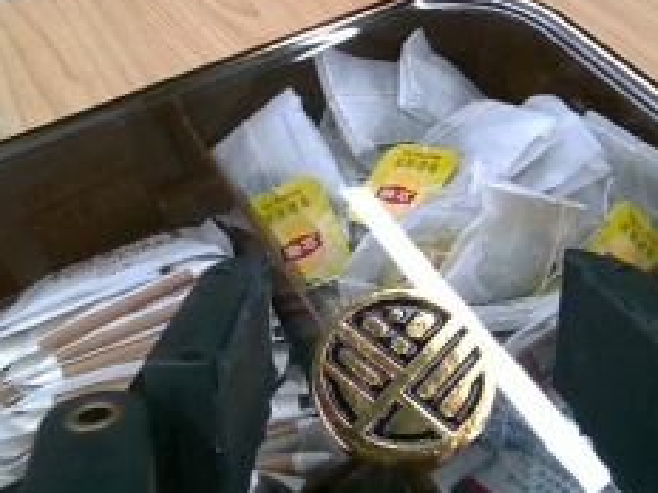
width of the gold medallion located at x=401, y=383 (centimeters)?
3.0 cm.

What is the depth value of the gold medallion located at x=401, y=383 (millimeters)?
107 mm.

